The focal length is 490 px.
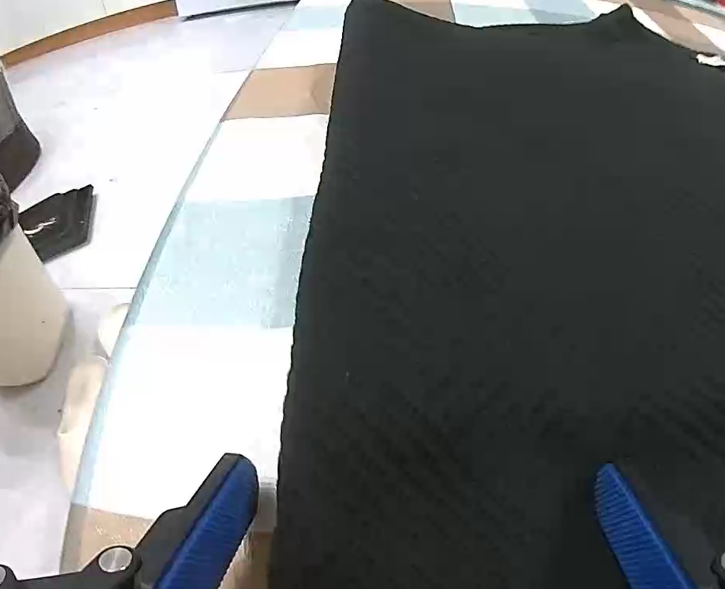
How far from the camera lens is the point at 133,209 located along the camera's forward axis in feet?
3.70

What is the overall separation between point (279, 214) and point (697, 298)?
0.550 ft

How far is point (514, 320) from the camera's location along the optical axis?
0.15m

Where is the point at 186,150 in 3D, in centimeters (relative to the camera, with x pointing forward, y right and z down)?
(126.3, -49.6, -40.6)

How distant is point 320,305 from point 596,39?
291 millimetres

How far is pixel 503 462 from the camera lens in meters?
0.12

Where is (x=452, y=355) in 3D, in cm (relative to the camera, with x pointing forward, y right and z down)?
(13.9, 2.6, 1.8)

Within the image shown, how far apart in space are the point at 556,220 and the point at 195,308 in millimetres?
138

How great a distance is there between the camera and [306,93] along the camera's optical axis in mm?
270

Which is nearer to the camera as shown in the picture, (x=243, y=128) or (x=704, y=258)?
(x=704, y=258)

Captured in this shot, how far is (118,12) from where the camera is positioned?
6.460 ft

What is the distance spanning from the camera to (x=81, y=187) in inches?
45.65

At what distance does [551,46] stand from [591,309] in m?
0.21

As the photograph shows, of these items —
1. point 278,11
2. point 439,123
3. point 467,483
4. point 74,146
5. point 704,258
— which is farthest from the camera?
point 278,11

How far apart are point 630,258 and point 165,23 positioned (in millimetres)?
2477

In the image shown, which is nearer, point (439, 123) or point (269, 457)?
point (269, 457)

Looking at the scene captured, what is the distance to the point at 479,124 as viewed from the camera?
212 millimetres

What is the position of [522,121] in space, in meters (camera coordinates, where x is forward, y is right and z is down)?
(0.213, 0.073, -0.084)

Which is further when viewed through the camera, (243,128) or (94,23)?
(94,23)

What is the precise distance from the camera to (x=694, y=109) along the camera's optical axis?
22.2cm

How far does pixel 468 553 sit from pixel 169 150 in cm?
139.1

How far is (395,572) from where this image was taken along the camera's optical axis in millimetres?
105

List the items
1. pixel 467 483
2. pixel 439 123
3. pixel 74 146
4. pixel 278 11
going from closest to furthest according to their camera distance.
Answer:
1. pixel 467 483
2. pixel 439 123
3. pixel 74 146
4. pixel 278 11
